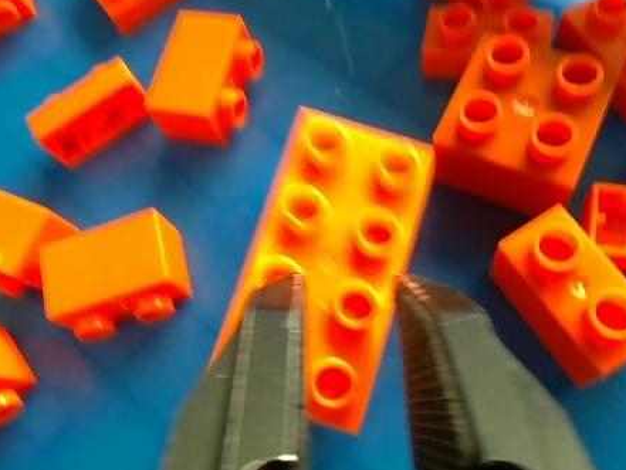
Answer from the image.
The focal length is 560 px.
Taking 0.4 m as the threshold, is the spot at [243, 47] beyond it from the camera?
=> Nope
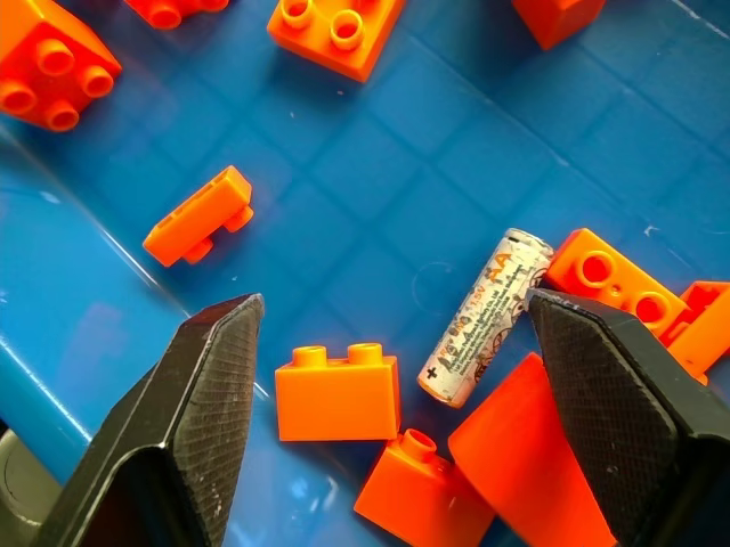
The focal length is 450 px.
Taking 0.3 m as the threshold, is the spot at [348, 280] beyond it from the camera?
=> Nope
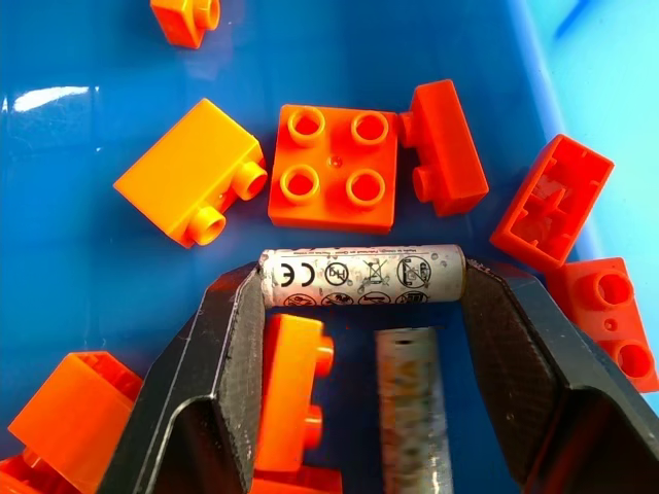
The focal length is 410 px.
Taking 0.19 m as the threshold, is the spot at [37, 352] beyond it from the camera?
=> Nope
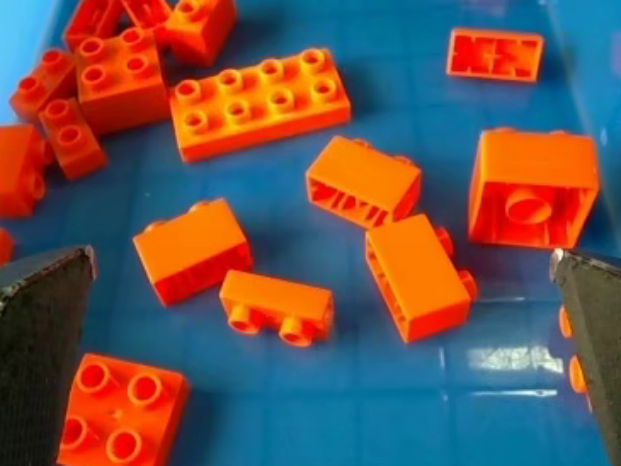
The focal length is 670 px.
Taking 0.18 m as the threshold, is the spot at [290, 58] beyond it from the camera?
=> Yep
